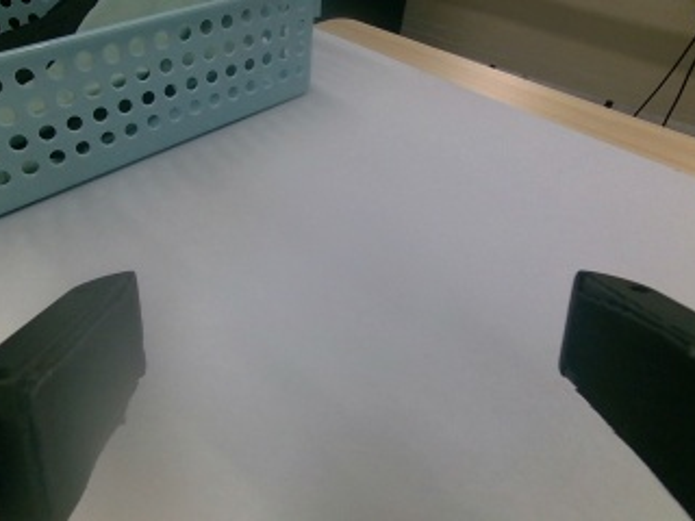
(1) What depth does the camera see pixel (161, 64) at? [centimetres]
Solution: It's 26.8 centimetres away.
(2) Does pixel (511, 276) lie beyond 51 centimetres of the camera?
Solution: No
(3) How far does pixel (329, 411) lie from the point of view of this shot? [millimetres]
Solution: About 180 millimetres.
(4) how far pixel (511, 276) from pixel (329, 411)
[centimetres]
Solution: About 11.5 centimetres, straight-line.
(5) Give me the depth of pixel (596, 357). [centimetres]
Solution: About 8.9 centimetres.
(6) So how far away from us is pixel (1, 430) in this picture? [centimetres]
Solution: Looks like 5.6 centimetres.
